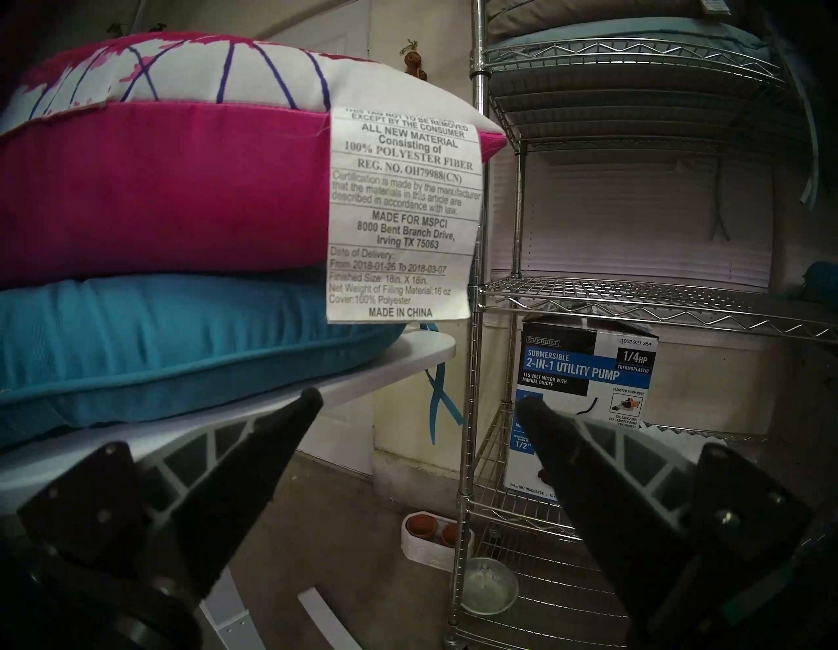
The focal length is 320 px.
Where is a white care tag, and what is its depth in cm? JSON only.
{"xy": [406, 179], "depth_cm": 13.1}
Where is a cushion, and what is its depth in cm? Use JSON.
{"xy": [132, 348], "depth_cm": 14.5}
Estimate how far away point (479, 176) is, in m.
0.14
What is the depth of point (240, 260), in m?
0.19
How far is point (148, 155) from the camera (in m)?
0.12
